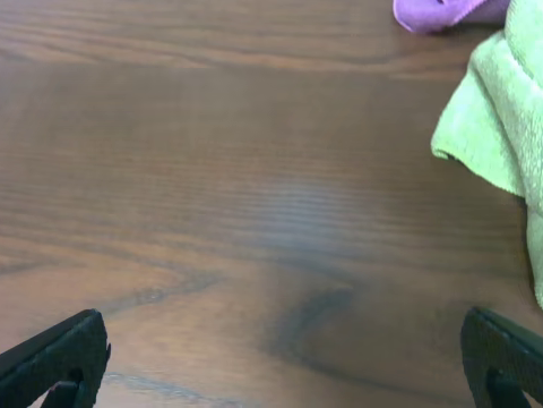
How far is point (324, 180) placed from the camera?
253mm

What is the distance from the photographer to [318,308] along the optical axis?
21.2cm

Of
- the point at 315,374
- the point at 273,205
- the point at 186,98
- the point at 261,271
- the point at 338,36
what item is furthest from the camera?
the point at 338,36

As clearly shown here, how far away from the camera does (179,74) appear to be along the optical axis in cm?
30.7

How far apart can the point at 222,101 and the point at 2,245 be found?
0.590ft

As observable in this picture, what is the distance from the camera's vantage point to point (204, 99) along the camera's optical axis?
0.29 m

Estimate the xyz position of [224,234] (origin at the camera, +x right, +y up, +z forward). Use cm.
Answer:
(-3.0, -1.9, 23.6)

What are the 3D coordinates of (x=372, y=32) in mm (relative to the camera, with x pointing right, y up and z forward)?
(91, 153, 325)

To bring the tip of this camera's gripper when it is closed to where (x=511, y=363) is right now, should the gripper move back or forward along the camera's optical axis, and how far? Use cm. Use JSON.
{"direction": "back", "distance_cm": 2.3}

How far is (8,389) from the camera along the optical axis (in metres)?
0.07

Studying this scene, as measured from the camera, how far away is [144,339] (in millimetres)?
207

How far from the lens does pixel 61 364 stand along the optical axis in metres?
0.08

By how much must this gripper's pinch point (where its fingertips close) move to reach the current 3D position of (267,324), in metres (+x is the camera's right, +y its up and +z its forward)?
(-0.004, -0.034, 0.114)

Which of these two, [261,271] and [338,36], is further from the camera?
[338,36]

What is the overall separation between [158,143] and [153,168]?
2.2cm

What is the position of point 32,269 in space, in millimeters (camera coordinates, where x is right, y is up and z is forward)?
(-148, -40, 229)

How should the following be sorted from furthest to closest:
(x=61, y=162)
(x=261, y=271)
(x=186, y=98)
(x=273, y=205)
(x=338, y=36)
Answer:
(x=338, y=36), (x=186, y=98), (x=61, y=162), (x=273, y=205), (x=261, y=271)

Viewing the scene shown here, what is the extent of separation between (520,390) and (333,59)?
11.25 inches

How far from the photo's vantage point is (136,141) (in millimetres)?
274

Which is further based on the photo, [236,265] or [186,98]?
[186,98]

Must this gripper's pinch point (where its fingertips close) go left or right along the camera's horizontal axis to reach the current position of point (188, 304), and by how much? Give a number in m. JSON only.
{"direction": "left", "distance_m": 0.050}

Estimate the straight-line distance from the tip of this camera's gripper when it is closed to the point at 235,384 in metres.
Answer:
0.12

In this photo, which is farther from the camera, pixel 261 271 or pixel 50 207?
pixel 50 207

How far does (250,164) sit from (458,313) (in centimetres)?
16.1

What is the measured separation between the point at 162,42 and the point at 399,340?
30.4 centimetres

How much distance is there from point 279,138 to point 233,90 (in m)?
0.06

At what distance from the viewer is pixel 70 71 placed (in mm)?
313
